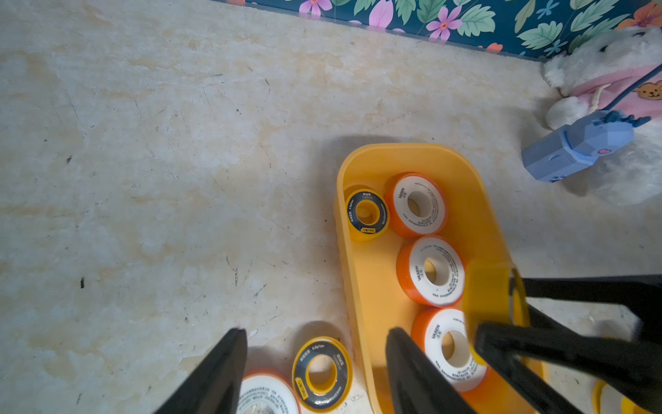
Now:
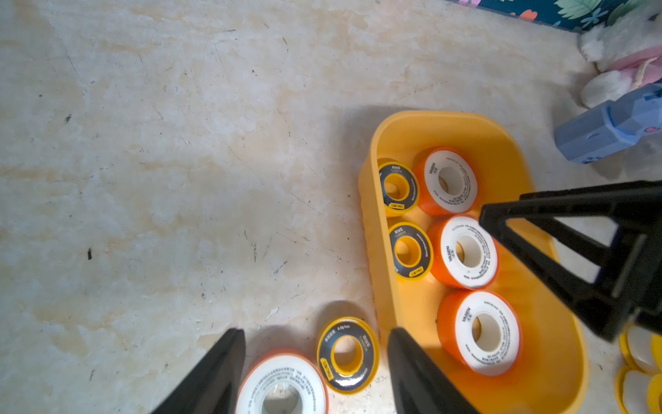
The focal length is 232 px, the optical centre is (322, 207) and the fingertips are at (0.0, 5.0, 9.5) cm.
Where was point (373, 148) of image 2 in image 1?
[340, 180]
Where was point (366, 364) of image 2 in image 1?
[340, 383]
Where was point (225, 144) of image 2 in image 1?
[210, 176]
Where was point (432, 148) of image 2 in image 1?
[401, 174]
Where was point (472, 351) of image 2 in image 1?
[442, 367]
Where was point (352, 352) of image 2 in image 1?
[328, 371]
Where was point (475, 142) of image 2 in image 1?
[441, 168]
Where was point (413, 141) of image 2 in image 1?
[382, 168]
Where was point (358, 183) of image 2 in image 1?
[333, 208]
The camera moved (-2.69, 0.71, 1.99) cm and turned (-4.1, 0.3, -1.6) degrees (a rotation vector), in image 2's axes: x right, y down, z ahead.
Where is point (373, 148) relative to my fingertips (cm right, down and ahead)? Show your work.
Same point in image 1: (340, 180)
Lens distortion: small
Corrected for the turn = (340, 180) rotated by (4.1, -0.3, 1.6) degrees = (340, 164)
Parallax in x = 340 - 373 = -33 px
Pixels from centre = 340 - 322 = 18 px
Depth = (focal length × move right - pixels from centre × move ahead) / parallax = (232 × (-2.69) - 18 × 1.99) / (-33) = (-624.08 - 35.82) / (-33) = -659.9 / (-33) = 20.0 cm
Right of the camera ≈ 4.5 cm
Down from the camera ≈ -4.8 cm
Offset = (right, down, depth) - fingertips = (4.5, -4.8, 20.0) - (0.0, 5.0, 9.5) = (4.5, -9.8, 10.5) cm
If I closed now, would that point be between the fingertips? no
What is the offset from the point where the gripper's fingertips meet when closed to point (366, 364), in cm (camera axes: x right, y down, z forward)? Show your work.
Same point in image 1: (340, 383)
Lens distortion: small
Corrected for the turn = (340, 383) rotated by (4.1, -0.3, 1.6) degrees = (333, 358)
Parallax in x = 333 - 366 = -33 px
Pixels from centre = 333 - 322 = 11 px
Depth = (focal length × move right - pixels from centre × move ahead) / parallax = (232 × (-2.69) - 11 × 1.99) / (-33) = (-624.08 - 21.89) / (-33) = -645.97 / (-33) = 19.6 cm
Right of the camera ≈ 3.8 cm
Down from the camera ≈ 12.5 cm
Offset = (right, down, depth) - fingertips = (3.8, 12.5, 19.6) - (0.0, 5.0, 9.5) = (3.8, 7.5, 10.1) cm
If I closed now, would that point be between the fingertips? no
